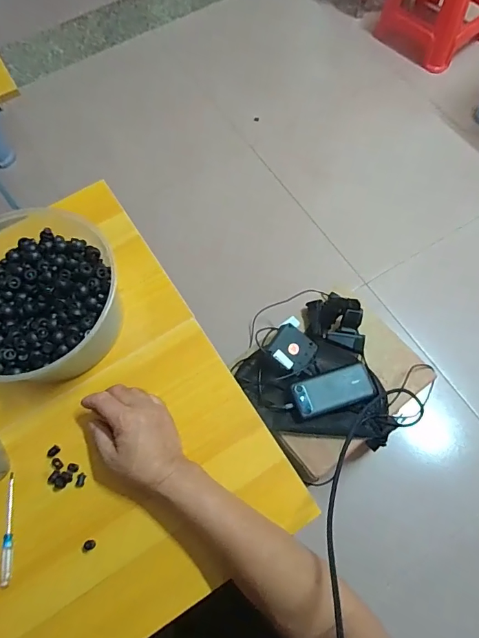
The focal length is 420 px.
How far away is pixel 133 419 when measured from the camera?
467 mm

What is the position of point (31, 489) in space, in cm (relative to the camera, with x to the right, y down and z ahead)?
(-24.9, 20.6, 49.9)

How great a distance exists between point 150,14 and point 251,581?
219.6 centimetres

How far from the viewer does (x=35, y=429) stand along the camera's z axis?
535mm

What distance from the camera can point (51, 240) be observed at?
582mm

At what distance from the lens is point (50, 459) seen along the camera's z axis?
513 millimetres

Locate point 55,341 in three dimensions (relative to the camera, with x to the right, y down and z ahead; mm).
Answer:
(-220, 28, 506)

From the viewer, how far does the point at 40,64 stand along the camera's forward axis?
6.089ft

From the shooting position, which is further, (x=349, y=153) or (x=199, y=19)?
(x=199, y=19)

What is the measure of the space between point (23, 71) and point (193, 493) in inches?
81.45

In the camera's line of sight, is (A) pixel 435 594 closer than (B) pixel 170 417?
No

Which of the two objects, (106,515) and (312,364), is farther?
(312,364)

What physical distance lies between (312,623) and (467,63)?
1880mm

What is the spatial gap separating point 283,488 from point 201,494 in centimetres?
10.5

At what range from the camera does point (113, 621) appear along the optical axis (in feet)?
1.454

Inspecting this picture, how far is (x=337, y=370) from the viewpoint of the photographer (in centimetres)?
81.7

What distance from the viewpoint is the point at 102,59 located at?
171.3 cm

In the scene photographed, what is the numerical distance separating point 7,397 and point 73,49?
1.717 meters

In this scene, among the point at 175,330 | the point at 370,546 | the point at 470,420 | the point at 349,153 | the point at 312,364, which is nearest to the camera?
the point at 175,330

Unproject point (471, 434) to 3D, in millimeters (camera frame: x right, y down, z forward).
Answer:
(579, 291, 1028)

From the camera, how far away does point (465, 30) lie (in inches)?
61.71

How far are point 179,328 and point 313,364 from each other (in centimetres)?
33.9

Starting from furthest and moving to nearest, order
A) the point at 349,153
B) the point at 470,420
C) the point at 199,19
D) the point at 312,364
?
the point at 199,19 > the point at 349,153 > the point at 470,420 > the point at 312,364
